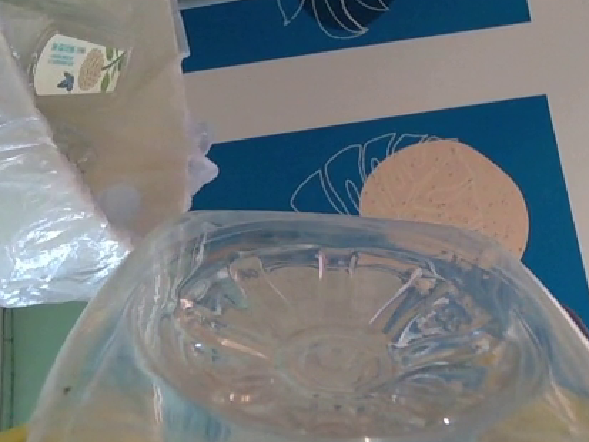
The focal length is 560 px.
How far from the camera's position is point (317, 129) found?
2.616 feet

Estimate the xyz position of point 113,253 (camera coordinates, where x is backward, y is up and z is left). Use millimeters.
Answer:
(-193, -11, 62)

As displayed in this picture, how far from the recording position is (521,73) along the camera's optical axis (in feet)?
2.60

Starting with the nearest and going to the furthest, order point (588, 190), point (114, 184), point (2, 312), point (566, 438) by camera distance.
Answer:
point (566, 438) < point (114, 184) < point (2, 312) < point (588, 190)

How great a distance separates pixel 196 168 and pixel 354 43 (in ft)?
1.77

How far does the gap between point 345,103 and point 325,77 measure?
0.156 ft

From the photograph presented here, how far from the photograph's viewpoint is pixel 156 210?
0.31 meters

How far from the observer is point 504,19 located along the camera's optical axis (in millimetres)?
799

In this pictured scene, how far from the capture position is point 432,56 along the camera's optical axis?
80.0 centimetres

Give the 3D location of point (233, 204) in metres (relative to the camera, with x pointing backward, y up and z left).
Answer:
(-0.789, 0.023, 0.085)

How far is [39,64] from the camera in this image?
0.26 metres

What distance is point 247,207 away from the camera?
2.587 ft

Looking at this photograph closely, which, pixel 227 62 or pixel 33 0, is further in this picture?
pixel 227 62

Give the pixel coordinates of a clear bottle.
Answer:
(337, 364)

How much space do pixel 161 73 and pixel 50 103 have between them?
0.229 feet

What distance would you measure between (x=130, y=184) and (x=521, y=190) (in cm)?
62.0

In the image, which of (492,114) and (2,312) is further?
(492,114)

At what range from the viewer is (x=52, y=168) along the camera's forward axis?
0.15 metres
